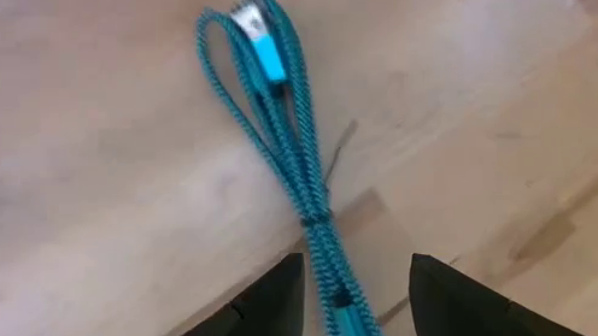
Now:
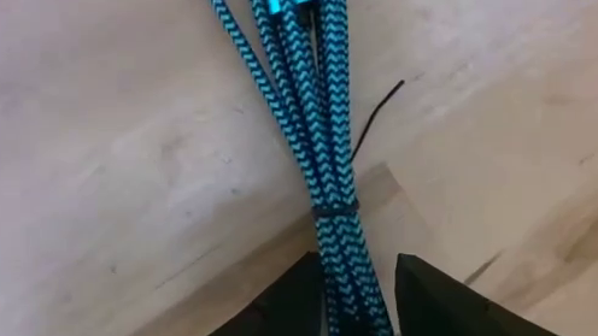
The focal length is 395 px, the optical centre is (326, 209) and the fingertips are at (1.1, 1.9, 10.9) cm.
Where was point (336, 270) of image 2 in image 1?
[321, 261]
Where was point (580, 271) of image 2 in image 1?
[528, 268]
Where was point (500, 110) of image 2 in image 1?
[462, 145]
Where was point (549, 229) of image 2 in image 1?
[502, 236]
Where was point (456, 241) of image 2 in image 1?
[428, 245]
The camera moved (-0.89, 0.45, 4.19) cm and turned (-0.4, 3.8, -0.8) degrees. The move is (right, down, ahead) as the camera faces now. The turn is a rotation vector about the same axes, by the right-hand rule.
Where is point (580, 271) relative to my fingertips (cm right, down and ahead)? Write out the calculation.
In image 1: (528, 268)
Lens distortion: small
Without the rotation = (528, 268) rotated by (0.4, -3.8, 0.8) degrees = (495, 266)
Parallax in x = 495 − 580 = -85 px
Pixels from centre = 495 − 326 = 169 px
Depth = (focal length × move right − pixels from centre × move ahead) ÷ parallax = (395 × (-0.89) − 169 × 4.19) ÷ (-85) = (-351.55 − 708.11) ÷ (-85) = -1059.66 ÷ (-85) = 12.5 cm
Right of the camera = (x − centre x) × depth ÷ focal length = (580 − 326) × 12.5 ÷ 395 = 8.0 cm
Down from the camera = (y − centre y) × depth ÷ focal length = (271 − 209) × 12.5 ÷ 395 = 2.0 cm
From the fingertips = (right, down, depth) − fingertips = (8.0, 2.0, 12.5) − (1.1, 1.9, 10.9) = (6.9, 0.1, 1.6) cm
Between the fingers? no
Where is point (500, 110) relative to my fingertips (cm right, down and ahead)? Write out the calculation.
In image 1: (462, 145)
Lens distortion: small
Without the rotation = (462, 145) rotated by (0.4, -3.8, 0.8) degrees = (434, 145)
Parallax in x = 434 − 500 = -66 px
Pixels from centre = 434 − 326 = 108 px
Depth = (focal length × move right − pixels from centre × move ahead) ÷ parallax = (395 × (-0.89) − 108 × 4.19) ÷ (-66) = (-351.55 − 452.52) ÷ (-66) = -804.07 ÷ (-66) = 12.2 cm
Right of the camera = (x − centre x) × depth ÷ focal length = (500 − 326) × 12.2 ÷ 395 = 5.4 cm
Down from the camera = (y − centre y) × depth ÷ focal length = (110 − 209) × 12.2 ÷ 395 = -3.1 cm
From the fingertips = (right, down, depth) − fingertips = (5.4, -3.1, 12.2) − (1.1, 1.9, 10.9) = (4.3, -5.0, 1.3) cm
Between the fingers? no
